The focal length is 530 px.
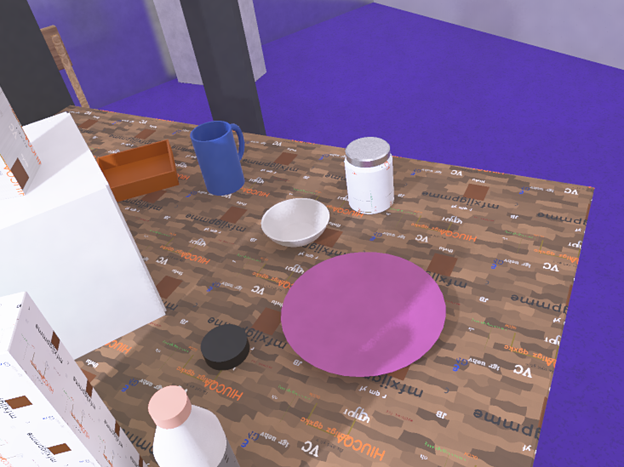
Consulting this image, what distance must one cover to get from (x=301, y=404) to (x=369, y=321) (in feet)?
0.449

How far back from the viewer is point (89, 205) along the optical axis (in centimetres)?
59.2

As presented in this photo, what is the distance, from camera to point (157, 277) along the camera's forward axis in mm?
788

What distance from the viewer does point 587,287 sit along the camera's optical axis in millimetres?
1806

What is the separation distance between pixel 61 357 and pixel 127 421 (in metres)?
0.253

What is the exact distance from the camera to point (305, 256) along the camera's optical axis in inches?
30.72

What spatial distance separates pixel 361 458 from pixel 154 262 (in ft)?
1.447

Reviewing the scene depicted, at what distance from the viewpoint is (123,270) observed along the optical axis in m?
0.658

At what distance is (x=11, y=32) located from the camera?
115.0 centimetres

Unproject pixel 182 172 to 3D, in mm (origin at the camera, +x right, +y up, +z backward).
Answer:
(-243, 115, -1004)

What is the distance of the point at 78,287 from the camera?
0.637 meters

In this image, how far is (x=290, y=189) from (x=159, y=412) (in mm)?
559

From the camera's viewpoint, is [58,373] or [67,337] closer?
[58,373]

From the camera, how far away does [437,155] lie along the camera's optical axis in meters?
2.534

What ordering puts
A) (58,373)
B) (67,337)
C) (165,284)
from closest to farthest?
(58,373), (67,337), (165,284)

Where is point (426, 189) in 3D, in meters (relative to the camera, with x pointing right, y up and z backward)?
(0.186, 0.072, -0.865)

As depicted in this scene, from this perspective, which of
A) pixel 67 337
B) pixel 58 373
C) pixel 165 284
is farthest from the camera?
pixel 165 284

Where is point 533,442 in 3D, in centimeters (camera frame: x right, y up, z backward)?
(21.9, -20.7, -52.7)

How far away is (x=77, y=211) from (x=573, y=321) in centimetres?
159.5

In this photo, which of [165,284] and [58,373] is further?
[165,284]

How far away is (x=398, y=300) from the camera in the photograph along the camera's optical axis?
2.252ft

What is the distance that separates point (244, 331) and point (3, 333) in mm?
355
